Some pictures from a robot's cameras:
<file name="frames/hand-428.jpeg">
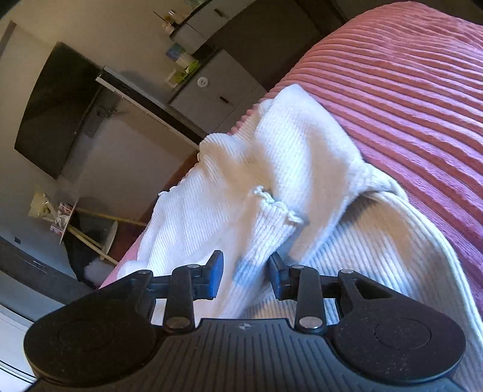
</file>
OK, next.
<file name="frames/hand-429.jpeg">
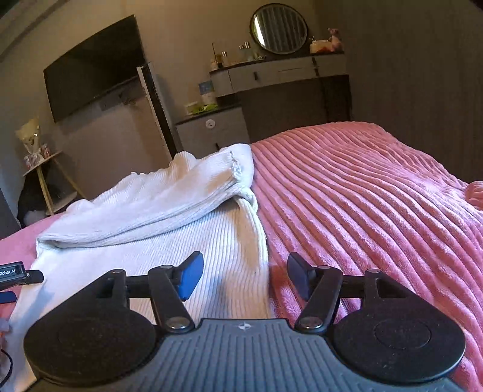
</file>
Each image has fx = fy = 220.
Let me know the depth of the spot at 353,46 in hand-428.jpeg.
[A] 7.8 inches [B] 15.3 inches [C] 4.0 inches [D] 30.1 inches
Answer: A
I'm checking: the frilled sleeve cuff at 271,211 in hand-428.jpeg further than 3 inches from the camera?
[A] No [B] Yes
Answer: B
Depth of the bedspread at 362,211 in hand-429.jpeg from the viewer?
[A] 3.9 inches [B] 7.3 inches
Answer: B
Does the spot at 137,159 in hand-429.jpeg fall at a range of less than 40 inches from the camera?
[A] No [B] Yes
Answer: A
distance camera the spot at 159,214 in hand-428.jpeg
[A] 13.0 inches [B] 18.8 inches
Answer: A
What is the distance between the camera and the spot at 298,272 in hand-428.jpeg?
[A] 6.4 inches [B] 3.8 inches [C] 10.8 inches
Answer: B
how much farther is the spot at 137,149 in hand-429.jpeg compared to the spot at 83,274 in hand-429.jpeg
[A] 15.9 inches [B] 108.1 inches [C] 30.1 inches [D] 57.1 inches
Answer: D
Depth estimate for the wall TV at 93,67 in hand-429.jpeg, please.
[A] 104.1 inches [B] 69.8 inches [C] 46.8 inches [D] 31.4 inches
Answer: C
